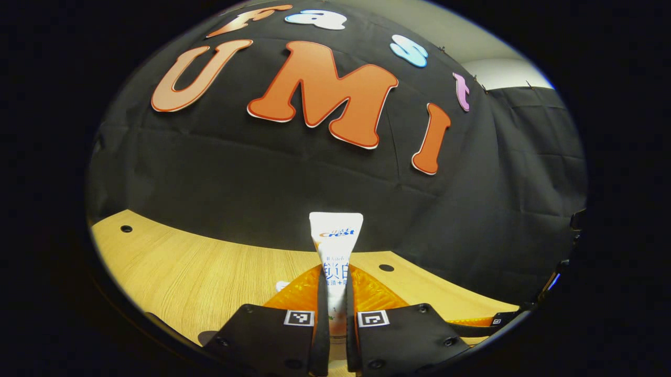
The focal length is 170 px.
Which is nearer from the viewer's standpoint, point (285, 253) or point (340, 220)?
point (340, 220)

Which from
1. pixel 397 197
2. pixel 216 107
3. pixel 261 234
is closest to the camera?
pixel 216 107

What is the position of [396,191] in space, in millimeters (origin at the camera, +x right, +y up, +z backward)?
(217, 0, -565)

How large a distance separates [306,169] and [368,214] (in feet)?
0.887

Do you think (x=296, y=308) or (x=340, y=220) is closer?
(x=296, y=308)

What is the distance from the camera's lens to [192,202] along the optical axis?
1.083 feet

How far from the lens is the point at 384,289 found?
0.091m

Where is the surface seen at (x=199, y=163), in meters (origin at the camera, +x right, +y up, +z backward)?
(-0.336, 0.080, -0.313)

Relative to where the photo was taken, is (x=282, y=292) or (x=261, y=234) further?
(x=261, y=234)

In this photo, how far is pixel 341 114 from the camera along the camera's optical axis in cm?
40.4

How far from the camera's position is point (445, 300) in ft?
0.958

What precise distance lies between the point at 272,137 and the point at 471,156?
0.817 metres

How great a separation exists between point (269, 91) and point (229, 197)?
319 mm

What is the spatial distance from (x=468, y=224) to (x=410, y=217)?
1.197 ft

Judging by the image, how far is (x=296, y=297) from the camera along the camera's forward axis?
0.270ft

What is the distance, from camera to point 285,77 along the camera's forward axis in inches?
12.41

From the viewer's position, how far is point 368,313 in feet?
0.201

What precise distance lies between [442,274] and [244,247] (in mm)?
938

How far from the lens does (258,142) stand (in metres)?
0.357

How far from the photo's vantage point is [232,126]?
31.9cm

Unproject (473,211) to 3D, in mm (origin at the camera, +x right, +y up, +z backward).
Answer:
(685, -112, -621)

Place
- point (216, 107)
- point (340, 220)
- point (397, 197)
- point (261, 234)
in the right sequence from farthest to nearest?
point (397, 197)
point (261, 234)
point (216, 107)
point (340, 220)

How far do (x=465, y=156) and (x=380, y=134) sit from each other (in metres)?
0.476
